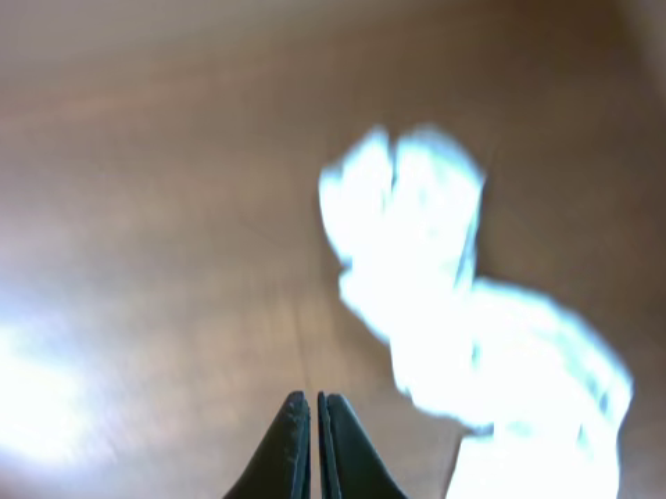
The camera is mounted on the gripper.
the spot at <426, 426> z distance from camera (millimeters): 426
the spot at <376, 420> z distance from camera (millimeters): 423
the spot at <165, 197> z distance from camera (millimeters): 447
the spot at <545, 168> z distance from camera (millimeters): 483
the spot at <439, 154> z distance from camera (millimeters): 459
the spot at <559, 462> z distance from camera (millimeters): 379
